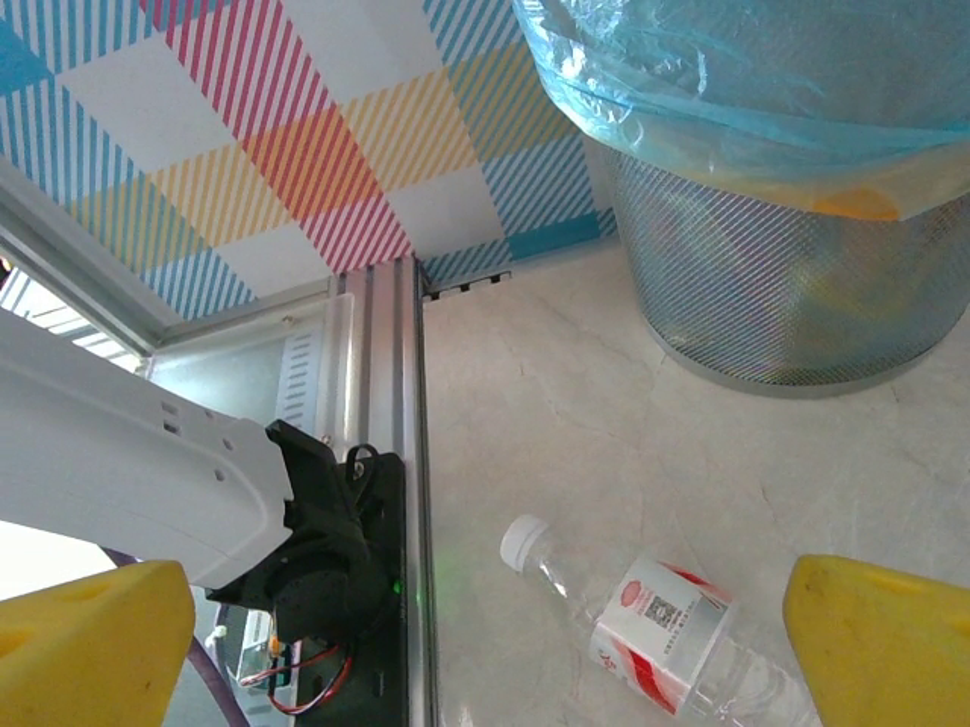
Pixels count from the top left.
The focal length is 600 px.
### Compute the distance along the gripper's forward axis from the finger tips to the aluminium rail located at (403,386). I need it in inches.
14.2 in.

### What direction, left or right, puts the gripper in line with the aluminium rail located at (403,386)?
Left.

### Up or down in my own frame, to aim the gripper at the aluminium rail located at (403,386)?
Down.

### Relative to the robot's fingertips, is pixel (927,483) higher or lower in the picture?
Higher.

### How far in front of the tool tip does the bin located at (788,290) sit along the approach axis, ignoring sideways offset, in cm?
21.7 cm.

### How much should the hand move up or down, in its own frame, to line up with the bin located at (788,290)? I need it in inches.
1.0 in down.

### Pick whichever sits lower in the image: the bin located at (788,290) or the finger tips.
The finger tips.

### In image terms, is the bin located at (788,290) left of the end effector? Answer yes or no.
No.

